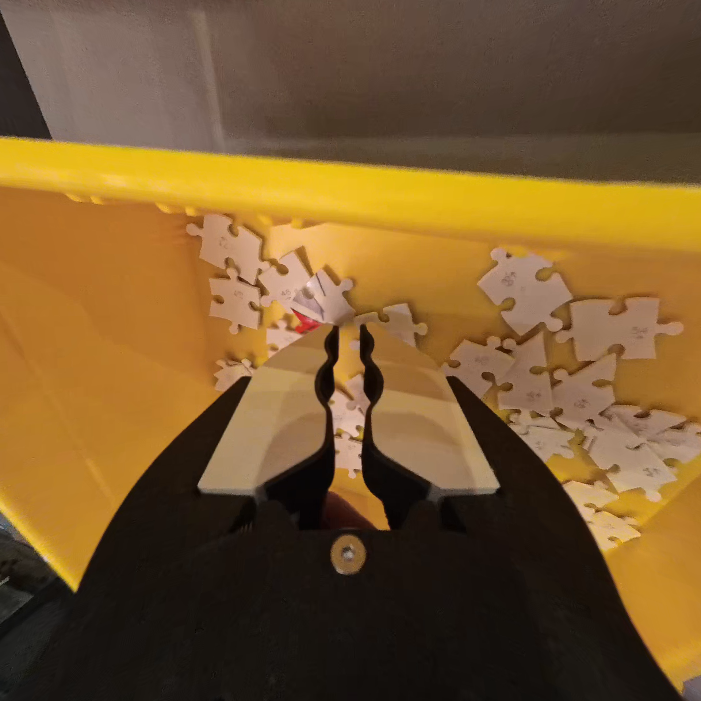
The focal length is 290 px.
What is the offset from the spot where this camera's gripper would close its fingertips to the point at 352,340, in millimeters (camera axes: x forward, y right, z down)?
(7, 1, 5)

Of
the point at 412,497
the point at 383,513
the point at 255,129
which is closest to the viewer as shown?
the point at 412,497

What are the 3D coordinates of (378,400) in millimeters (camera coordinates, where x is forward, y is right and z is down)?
(85, 8, 14)

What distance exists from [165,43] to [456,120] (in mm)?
112

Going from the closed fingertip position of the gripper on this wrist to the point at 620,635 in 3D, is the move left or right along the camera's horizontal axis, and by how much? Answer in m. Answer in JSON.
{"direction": "right", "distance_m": 0.040}

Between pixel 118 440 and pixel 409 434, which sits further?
pixel 118 440

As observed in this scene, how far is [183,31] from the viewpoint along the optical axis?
0.351 ft

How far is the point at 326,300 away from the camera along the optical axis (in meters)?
0.141

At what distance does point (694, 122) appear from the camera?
88 millimetres

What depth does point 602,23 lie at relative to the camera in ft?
0.273

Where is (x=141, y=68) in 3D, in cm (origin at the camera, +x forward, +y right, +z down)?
(11.6, -8.2, -11.1)

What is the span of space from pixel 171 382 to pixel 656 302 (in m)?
0.218

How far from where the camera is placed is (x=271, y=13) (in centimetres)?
9.9

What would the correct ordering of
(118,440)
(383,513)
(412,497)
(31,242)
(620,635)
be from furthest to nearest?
1. (383,513)
2. (118,440)
3. (31,242)
4. (412,497)
5. (620,635)

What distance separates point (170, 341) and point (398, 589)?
0.501 ft

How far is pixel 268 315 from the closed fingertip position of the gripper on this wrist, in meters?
0.046

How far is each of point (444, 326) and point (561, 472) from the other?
0.351ft

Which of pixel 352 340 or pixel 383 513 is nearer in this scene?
pixel 352 340

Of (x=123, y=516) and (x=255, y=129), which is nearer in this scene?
(x=123, y=516)

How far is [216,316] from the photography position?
6.39 inches

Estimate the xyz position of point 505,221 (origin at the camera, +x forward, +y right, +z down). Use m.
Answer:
(0.039, 0.020, -0.017)

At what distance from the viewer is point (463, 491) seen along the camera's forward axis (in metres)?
0.062

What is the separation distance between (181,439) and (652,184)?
0.536 feet

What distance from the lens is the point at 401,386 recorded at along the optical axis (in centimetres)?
9.0

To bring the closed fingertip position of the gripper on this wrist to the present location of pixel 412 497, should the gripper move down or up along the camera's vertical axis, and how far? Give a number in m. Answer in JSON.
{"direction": "down", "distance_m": 0.043}

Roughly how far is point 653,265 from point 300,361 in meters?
0.130

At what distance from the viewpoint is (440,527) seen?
0.185 feet
